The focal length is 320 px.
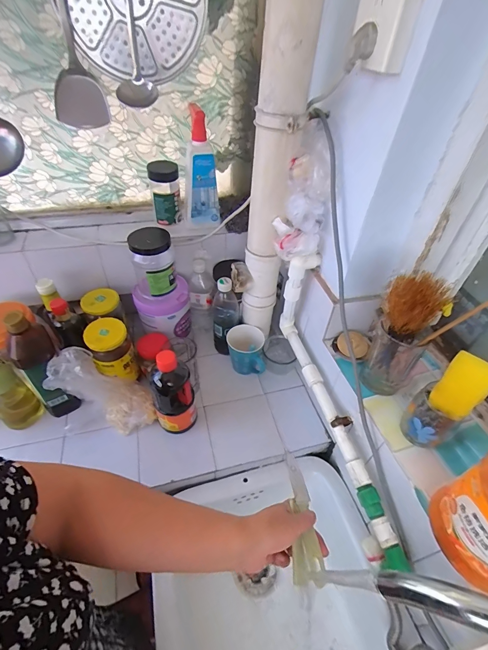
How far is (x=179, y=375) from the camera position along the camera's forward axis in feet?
2.078

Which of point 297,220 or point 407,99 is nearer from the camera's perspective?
point 407,99

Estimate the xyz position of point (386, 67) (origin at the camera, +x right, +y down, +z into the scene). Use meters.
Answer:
(0.173, -0.313, 0.393)

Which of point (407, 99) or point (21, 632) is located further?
point (407, 99)

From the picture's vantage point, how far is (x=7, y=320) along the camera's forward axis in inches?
21.73

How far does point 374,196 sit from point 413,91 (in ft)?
0.422

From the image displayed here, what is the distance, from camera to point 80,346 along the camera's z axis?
2.157 ft

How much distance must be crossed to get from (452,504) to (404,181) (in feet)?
1.438

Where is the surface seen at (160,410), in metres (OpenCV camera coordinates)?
(-0.173, 0.176, 0.666)

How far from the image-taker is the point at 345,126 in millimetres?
510

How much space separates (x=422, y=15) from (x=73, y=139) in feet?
2.066

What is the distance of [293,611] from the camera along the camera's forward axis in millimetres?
658

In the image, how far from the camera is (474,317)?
0.556 m

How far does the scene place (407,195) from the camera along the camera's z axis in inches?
19.20

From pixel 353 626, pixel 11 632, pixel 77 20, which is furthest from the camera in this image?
pixel 353 626

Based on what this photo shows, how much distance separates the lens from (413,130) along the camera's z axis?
422mm

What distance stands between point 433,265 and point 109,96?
2.233 ft

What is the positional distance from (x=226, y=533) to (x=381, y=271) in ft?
1.555

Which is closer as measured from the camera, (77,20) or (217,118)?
(77,20)

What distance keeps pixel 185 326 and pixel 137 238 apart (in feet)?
0.786

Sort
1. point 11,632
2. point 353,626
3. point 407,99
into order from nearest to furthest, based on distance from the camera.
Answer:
1. point 11,632
2. point 407,99
3. point 353,626

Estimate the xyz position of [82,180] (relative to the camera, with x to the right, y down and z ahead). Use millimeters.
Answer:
(-357, -319, 714)

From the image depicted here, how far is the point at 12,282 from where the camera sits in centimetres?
74.0
